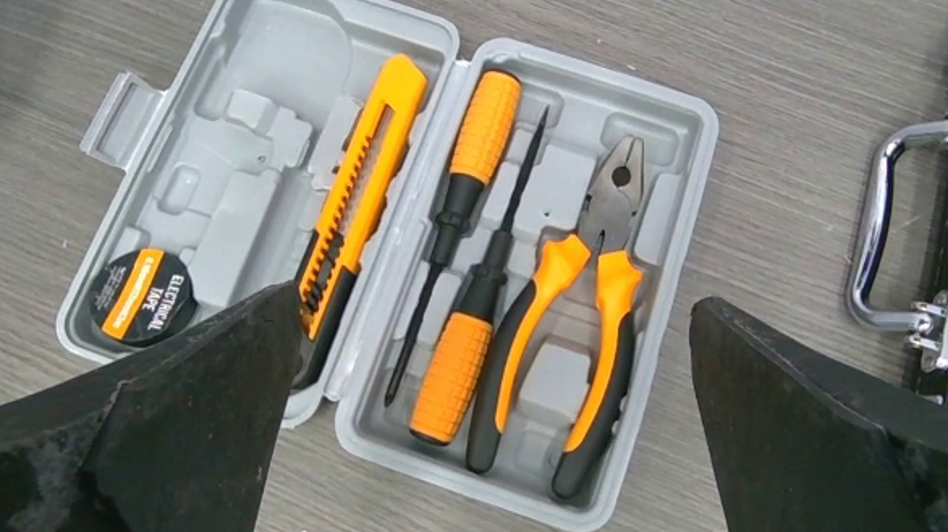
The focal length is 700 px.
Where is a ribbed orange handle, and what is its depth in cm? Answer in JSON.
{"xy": [489, 120], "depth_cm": 32.2}
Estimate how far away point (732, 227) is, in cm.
33.7
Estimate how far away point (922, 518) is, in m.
0.067
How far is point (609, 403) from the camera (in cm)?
29.0
